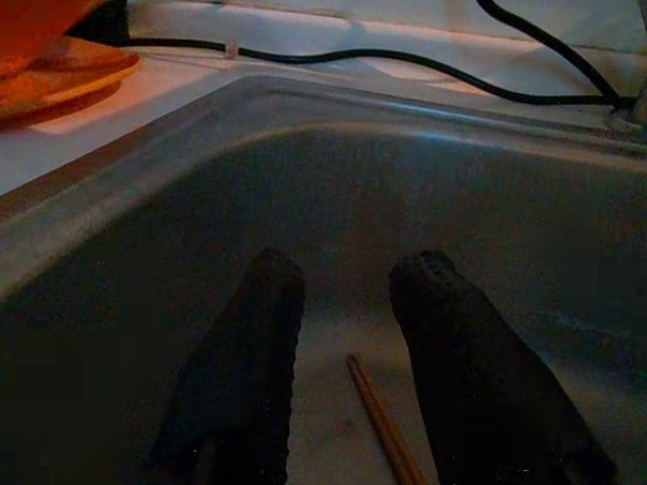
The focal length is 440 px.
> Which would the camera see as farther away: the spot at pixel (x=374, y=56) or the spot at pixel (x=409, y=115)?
spot at pixel (x=374, y=56)
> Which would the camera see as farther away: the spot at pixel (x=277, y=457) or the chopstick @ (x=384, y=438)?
chopstick @ (x=384, y=438)
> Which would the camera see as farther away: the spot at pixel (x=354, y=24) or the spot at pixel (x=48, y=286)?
spot at pixel (x=354, y=24)
